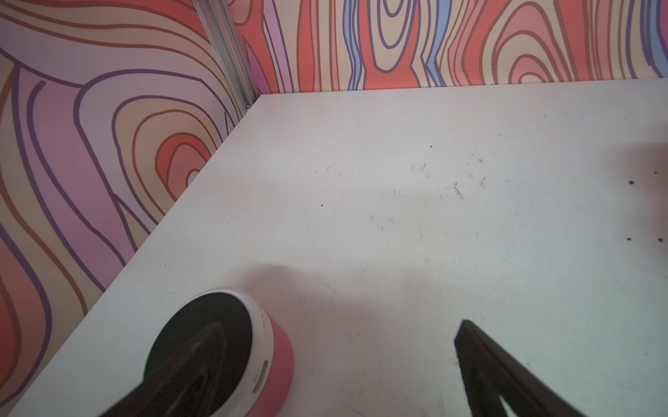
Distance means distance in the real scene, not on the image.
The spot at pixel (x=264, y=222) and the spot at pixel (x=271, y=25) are 0.333m apart.
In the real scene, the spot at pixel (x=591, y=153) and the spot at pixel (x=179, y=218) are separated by 0.435m, point to point.
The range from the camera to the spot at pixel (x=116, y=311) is 0.195m.
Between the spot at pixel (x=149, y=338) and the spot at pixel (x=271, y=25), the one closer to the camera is the spot at pixel (x=149, y=338).
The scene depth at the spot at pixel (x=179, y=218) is 0.256m.
